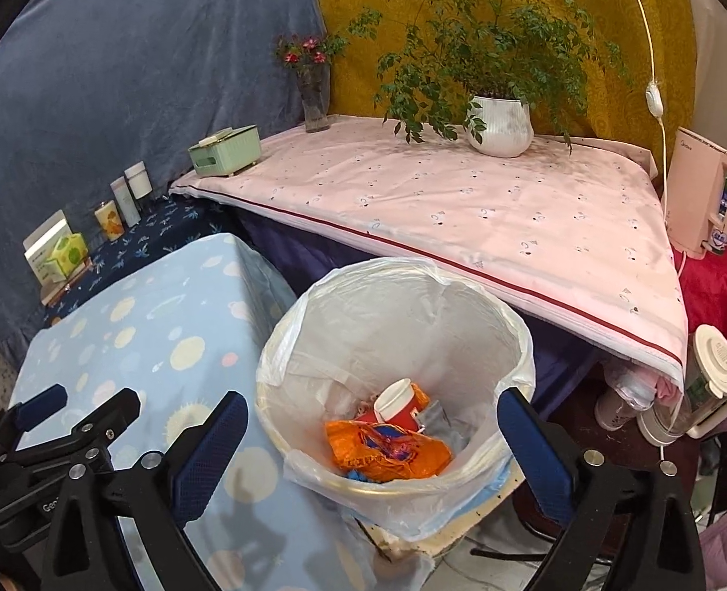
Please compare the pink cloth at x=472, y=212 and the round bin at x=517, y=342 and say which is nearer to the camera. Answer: round bin
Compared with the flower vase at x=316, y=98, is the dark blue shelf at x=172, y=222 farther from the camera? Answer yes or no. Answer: no
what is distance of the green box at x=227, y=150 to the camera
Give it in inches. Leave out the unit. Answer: 27.0
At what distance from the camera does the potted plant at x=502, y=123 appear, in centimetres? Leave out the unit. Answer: 51.9
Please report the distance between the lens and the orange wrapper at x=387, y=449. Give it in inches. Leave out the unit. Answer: 13.2
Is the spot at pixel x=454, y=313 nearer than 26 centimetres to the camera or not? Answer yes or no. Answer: no
